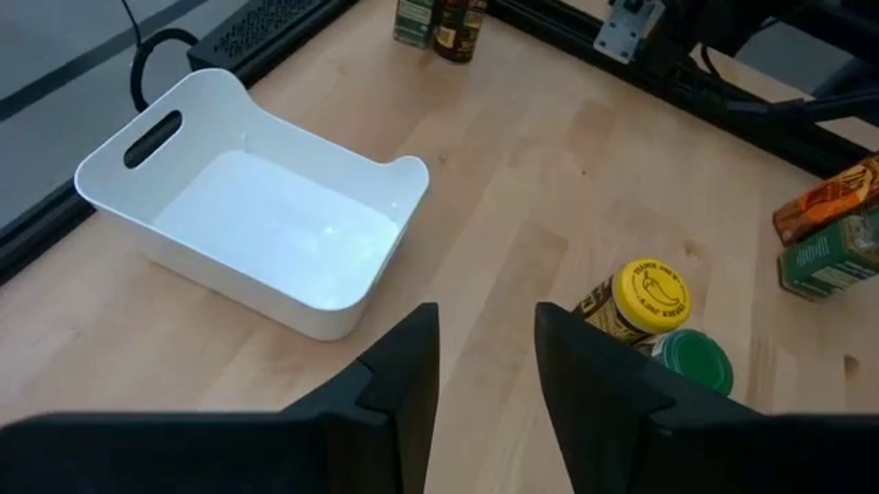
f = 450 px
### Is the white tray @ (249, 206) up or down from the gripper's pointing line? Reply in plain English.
Move down.

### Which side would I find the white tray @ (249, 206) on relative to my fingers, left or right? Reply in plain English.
Left.

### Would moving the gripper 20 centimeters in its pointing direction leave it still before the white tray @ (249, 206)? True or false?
True.

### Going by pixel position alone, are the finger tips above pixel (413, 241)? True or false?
False.

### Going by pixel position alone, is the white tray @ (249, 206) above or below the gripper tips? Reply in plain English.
In the picture, the white tray @ (249, 206) is above the gripper tips.

